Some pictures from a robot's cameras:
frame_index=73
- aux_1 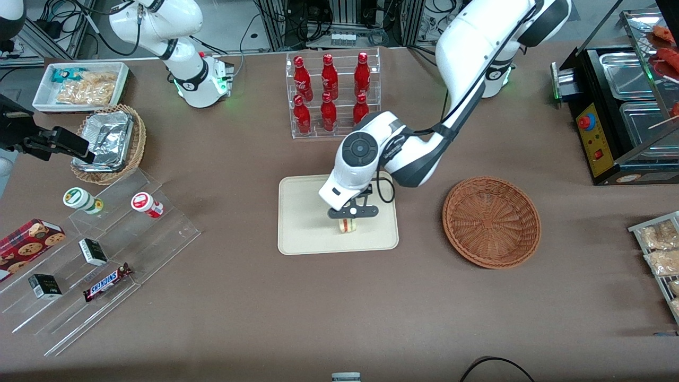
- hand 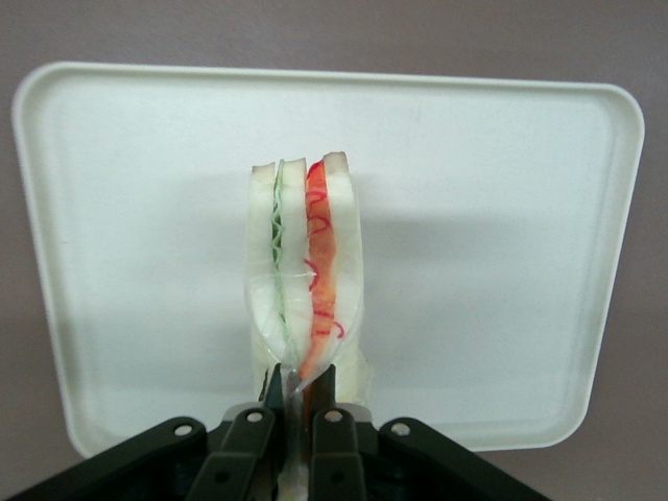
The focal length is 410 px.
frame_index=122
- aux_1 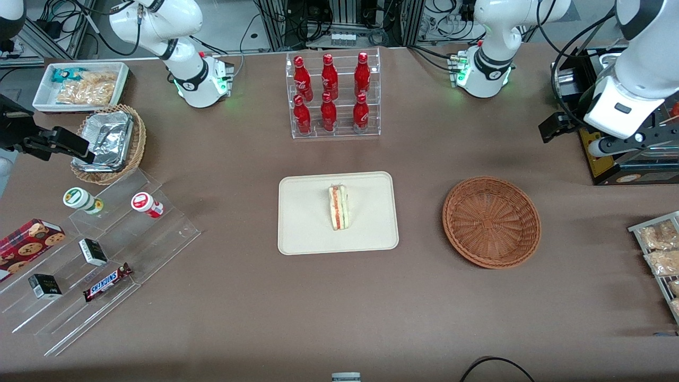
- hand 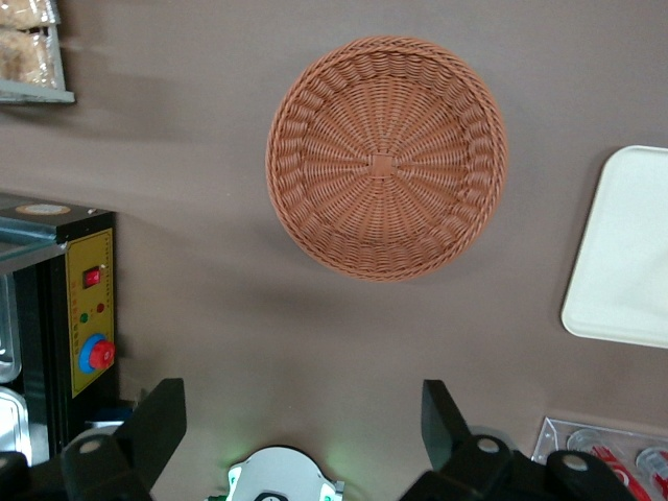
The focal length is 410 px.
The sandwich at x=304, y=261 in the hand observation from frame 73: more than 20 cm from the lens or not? No.
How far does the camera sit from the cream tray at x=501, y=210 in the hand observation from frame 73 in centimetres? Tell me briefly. 27.4 cm or so.
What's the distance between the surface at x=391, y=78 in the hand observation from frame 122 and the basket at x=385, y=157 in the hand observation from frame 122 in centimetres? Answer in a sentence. I get 9.6 cm.
